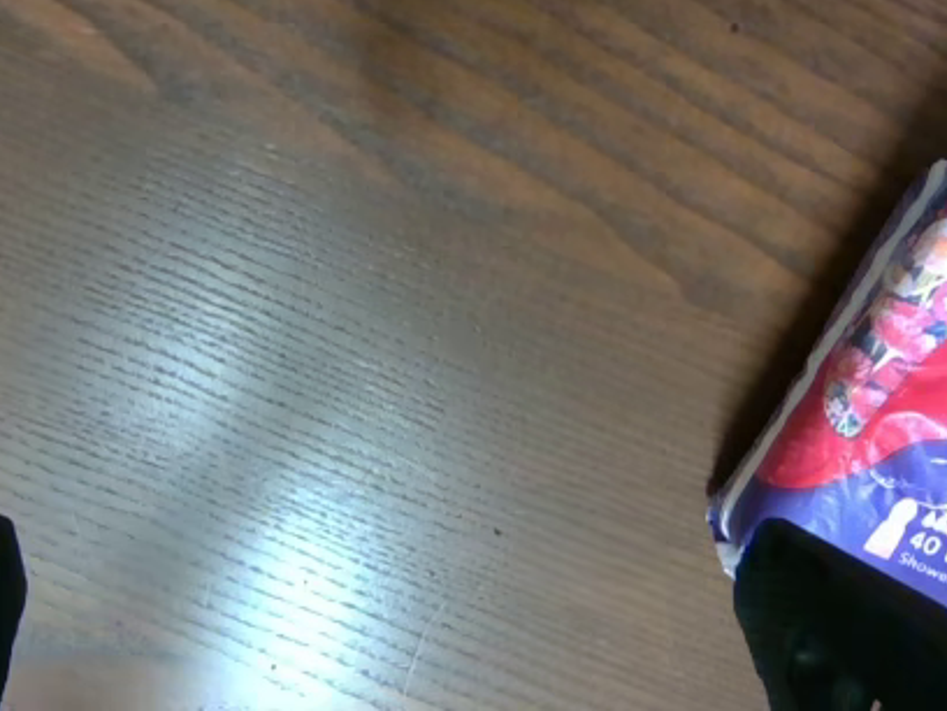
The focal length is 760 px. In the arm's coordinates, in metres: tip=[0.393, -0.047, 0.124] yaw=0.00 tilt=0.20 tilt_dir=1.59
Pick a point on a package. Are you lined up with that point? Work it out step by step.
Package: at (929, 456)
Where the gripper would land: (370, 296)
Offset right in the picture ≈ 0.130 m
Offset up in the picture ≈ -0.022 m
Picture right, in the arm's axes = (cos(yaw), sin(yaw)) = (cos(0.00), sin(0.00)) = (1.000, 0.000)
Picture up, in the arm's axes = (-sin(yaw), cos(yaw)) = (0.000, 1.000)
Move = offset right × picture right + offset up × picture up = 0.130 × (1.000, 0.000) + (-0.022) × (0.000, 1.000) = (0.130, -0.022) m
Goal = tip + move = (0.393, -0.047) + (0.130, -0.022) = (0.523, -0.069) m
Distance to move = √(0.130² + (-0.022)²) = 0.132 m
Lined up (within 0.02 m)? 0.132 ≥ 0.02, so no
